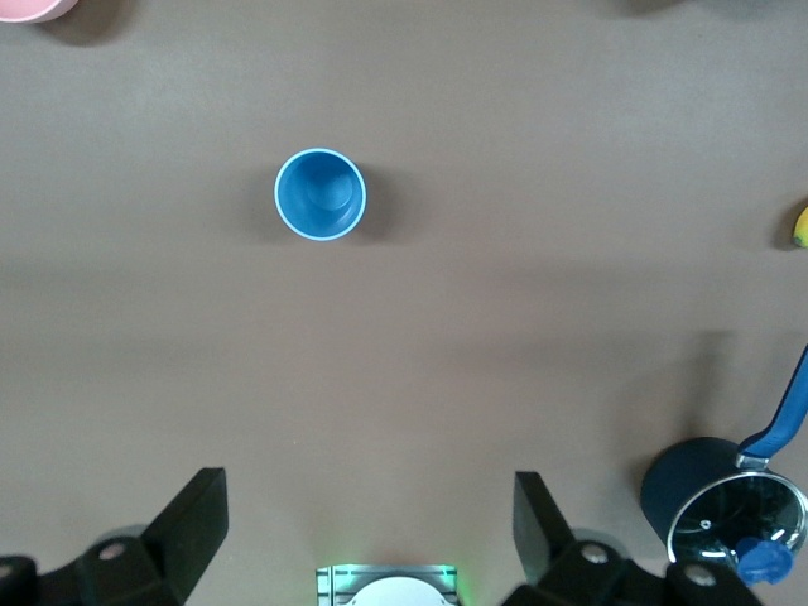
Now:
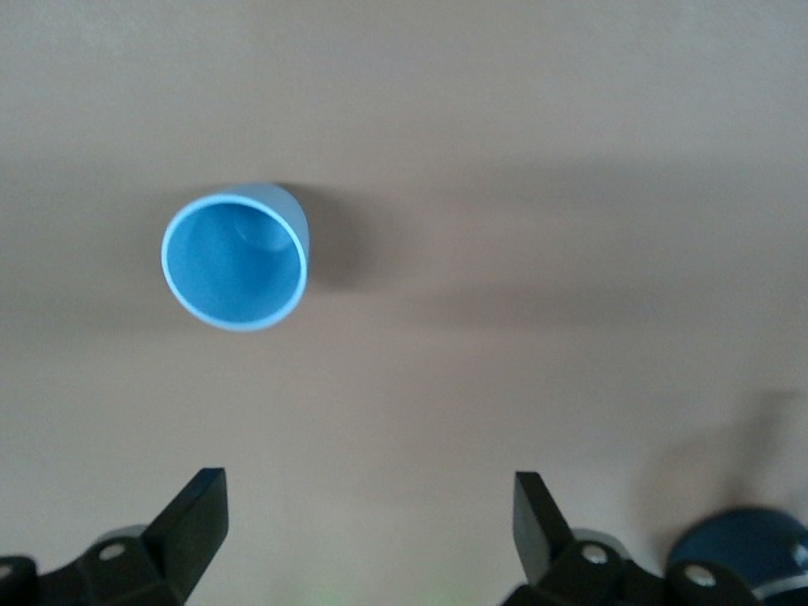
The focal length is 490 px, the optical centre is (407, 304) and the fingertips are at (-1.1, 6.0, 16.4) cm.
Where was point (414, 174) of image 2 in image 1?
[436, 157]
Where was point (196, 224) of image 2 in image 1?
[292, 173]
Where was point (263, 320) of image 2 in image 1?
[330, 236]
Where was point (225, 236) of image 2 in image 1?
[302, 193]
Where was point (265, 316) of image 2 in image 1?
[331, 235]
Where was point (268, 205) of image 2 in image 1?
[345, 156]
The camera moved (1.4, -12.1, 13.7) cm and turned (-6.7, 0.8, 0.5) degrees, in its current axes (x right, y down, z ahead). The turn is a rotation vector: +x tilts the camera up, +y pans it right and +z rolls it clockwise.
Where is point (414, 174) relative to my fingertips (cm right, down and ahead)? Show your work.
Match in image 1: (436, 157)
Lens distortion: small
Corrected for the turn = (436, 157) rotated by (6.7, -0.8, -0.5) degrees = (429, 92)
Disparity in y = 92 − 174 = -82 px
Pixels from centre = 92 − 304 = -212 px
Depth = (focal length × move down − pixels from centre × move ahead) / disparity = (490 × (-12.1) − (-212) × 13.7) / (-82) = (-5929 − (-2904.4)) / (-82) = -3024.6 / (-82) = 36.9 cm
Right of the camera = (x − centre x) × depth / focal length = (414 − 407) × 36.9 / 490 = 0.5 cm
Down from the camera = (y − centre y) × depth / focal length = (174 − 304) × 36.9 / 490 = -9.8 cm
From the fingertips = (right, down, depth) − fingertips = (0.5, -9.8, 36.9) − (-1.1, 6.0, 16.4) = (1.6, -15.8, 20.5) cm
Is that point where the fingertips would close? no
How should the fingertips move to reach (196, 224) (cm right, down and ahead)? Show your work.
Match in image 1: (292, 173)
Lens distortion: small
Corrected for the turn = (292, 173) rotated by (6.7, -0.8, -0.5) degrees = (279, 110)
Disparity in y = 110 − 224 = -114 px
Pixels from centre = 110 − 304 = -194 px
Depth = (focal length × move down − pixels from centre × move ahead) / disparity = (490 × (-12.1) − (-194) × 13.7) / (-114) = (-5929 − (-2657.8)) / (-114) = -3271.2 / (-114) = 28.7 cm
Right of the camera = (x − centre x) × depth / focal length = (196 − 407) × 28.7 / 490 = -12.4 cm
Down from the camera = (y − centre y) × depth / focal length = (224 − 304) × 28.7 / 490 = -4.7 cm
From the fingertips = (right, down, depth) − fingertips = (-12.4, -4.7, 28.7) − (-1.1, 6.0, 16.4) = (-11.3, -10.7, 12.3) cm
Is that point where the fingertips would close? no
